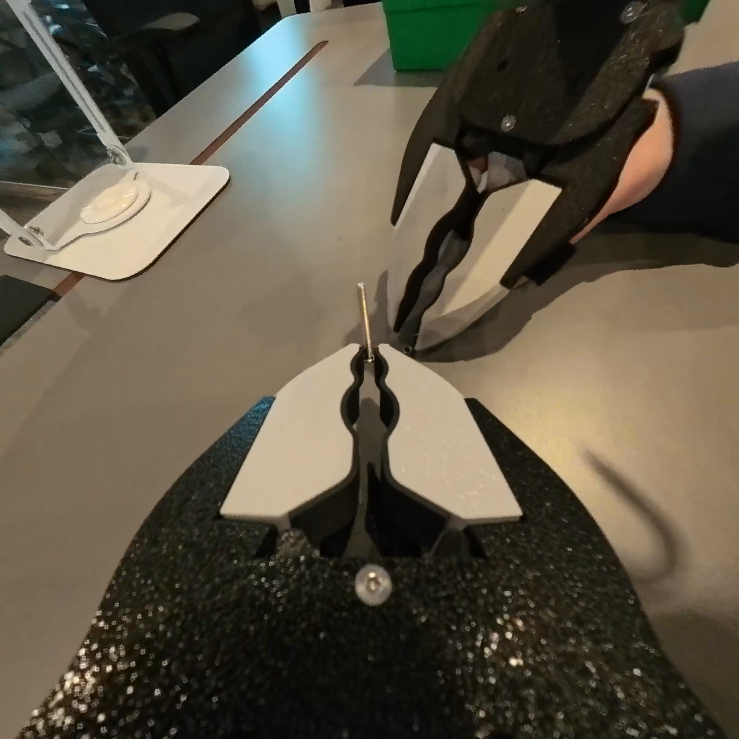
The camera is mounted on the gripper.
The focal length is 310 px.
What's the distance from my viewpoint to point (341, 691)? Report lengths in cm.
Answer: 4.0
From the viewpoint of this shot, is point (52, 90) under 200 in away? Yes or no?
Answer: Yes.
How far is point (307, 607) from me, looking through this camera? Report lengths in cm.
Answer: 4.7
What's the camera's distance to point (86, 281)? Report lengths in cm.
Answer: 28.1
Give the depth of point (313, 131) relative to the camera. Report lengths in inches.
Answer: 13.7
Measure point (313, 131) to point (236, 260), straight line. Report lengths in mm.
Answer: 203
